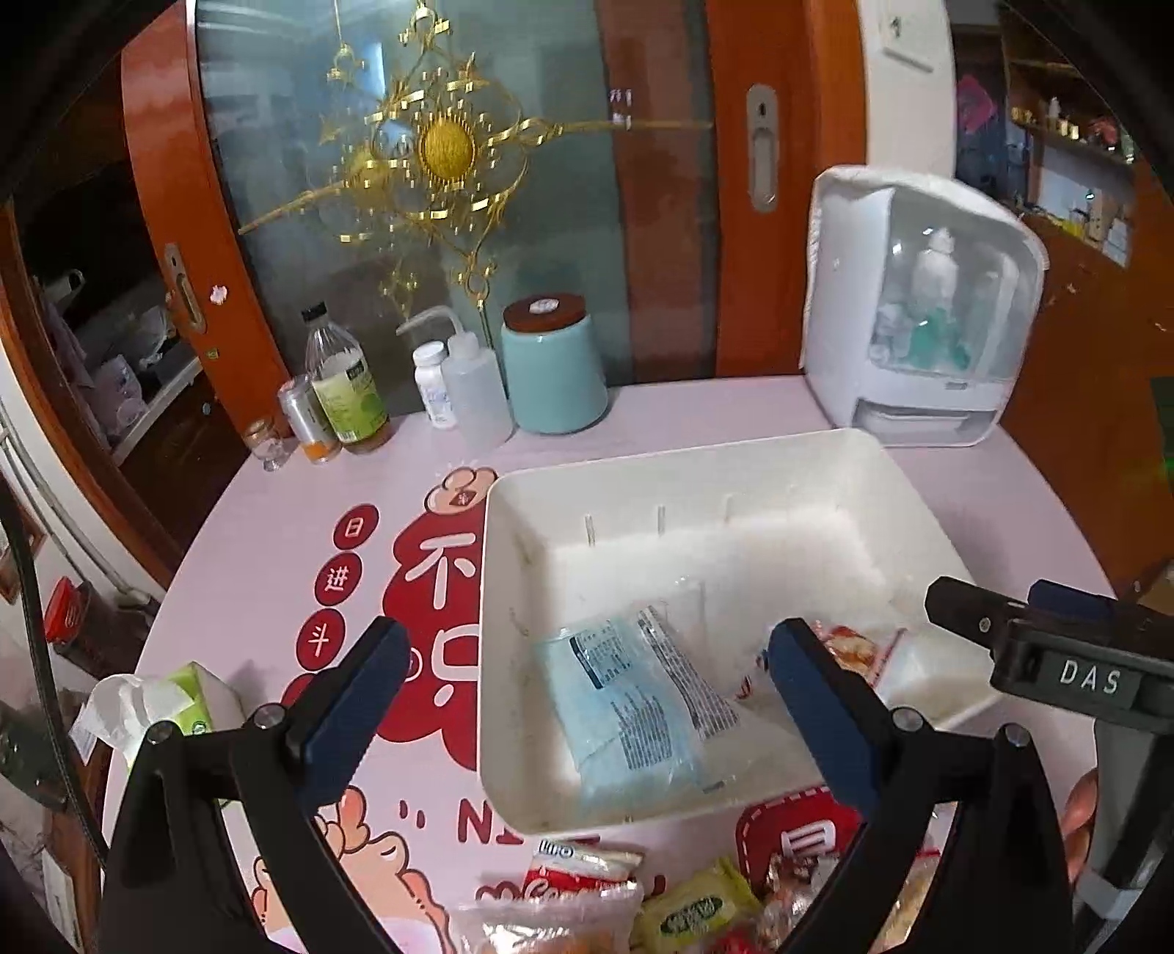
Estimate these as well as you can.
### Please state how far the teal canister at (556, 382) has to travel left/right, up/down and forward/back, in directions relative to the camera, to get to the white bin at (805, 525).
Right 8.9 inches, down 5.6 inches and back 3.2 inches

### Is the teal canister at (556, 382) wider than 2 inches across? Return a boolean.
True

